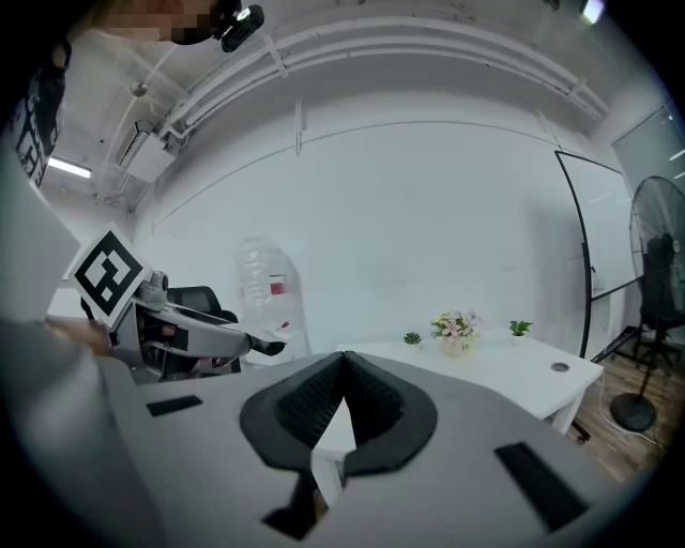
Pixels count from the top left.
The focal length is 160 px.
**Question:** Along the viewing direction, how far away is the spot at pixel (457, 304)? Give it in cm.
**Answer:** 76.4 cm

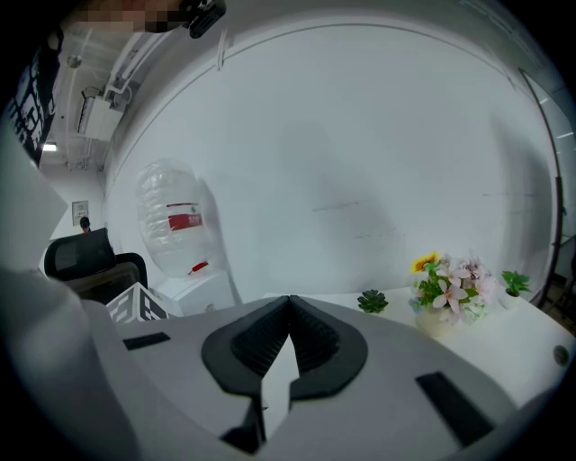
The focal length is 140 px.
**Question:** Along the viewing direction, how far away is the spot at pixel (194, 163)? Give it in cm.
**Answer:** 60.4 cm

